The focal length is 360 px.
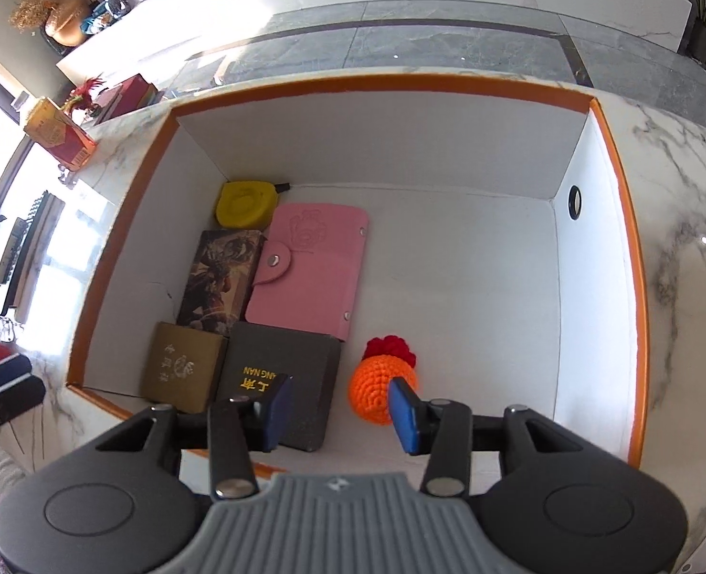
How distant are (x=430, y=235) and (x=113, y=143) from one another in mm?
499

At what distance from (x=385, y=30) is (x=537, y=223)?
45.10 inches

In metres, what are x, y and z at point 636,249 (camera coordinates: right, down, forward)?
(0.123, -0.018, 0.118)

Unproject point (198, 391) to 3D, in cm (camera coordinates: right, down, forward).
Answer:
(-9.9, 6.7, 20.7)

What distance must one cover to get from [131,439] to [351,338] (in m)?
0.190

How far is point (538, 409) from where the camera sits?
0.203m

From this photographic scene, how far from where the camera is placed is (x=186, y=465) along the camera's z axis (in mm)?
239

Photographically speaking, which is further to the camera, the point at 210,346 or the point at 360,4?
the point at 360,4

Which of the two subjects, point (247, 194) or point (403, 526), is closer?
point (403, 526)

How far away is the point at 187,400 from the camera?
20.5 centimetres

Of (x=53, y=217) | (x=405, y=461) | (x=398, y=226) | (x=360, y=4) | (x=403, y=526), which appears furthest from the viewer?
(x=360, y=4)

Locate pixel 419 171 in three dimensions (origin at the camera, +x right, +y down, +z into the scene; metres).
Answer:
(0.051, -0.088, 0.259)

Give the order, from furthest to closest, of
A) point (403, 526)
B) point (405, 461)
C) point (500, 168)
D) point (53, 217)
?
point (53, 217)
point (500, 168)
point (405, 461)
point (403, 526)

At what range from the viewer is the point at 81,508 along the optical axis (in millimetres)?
36

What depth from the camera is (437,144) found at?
226 mm

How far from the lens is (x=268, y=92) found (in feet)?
0.662

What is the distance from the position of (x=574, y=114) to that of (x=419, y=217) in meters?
0.142

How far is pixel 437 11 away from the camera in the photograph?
39.97 inches

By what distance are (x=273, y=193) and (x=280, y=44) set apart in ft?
3.933

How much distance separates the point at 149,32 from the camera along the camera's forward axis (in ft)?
4.198

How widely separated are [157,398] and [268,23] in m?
1.606

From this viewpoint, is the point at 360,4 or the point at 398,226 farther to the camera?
the point at 360,4

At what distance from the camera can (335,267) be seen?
0.252 m
